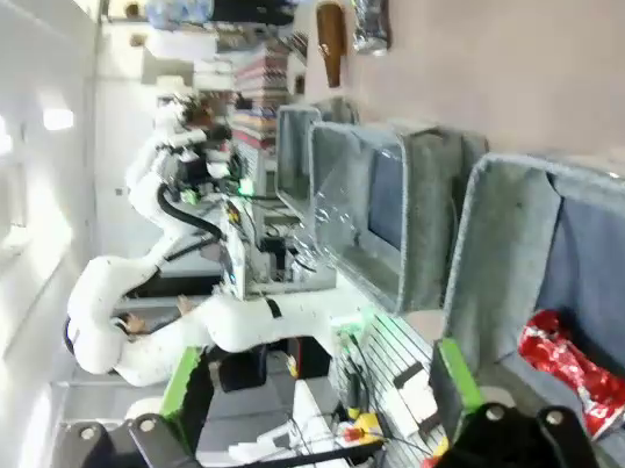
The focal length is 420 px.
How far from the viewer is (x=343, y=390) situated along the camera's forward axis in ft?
3.656

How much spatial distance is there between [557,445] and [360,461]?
1.007m

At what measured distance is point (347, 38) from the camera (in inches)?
30.67

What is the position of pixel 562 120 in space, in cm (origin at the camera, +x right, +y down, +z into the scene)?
(23.2, -10.5, 33.2)

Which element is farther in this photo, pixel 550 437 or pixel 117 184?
pixel 117 184

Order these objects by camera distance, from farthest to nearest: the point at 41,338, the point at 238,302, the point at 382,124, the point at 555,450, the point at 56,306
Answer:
the point at 56,306 > the point at 41,338 > the point at 238,302 > the point at 382,124 > the point at 555,450

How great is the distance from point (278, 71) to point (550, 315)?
2014mm

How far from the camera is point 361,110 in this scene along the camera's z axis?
29.27 inches

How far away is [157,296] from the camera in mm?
5183

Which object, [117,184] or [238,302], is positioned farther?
[117,184]

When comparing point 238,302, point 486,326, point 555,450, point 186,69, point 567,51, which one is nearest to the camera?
point 555,450

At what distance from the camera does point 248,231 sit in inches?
96.42

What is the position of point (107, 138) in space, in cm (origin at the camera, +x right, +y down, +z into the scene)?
(-249.6, -115.5, 461.5)

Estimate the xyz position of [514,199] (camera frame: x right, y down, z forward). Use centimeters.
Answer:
(18.8, -3.2, 36.2)

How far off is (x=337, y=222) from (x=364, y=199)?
6.0cm

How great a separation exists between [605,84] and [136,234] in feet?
17.421

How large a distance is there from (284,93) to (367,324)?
4.895 feet

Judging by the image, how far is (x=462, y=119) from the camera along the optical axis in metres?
0.479

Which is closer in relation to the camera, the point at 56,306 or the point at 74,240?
the point at 56,306

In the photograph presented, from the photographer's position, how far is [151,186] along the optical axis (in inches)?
35.24

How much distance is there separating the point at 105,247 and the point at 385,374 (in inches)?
191.68

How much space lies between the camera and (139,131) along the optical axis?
4724 mm

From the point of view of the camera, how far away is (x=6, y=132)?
2387 mm
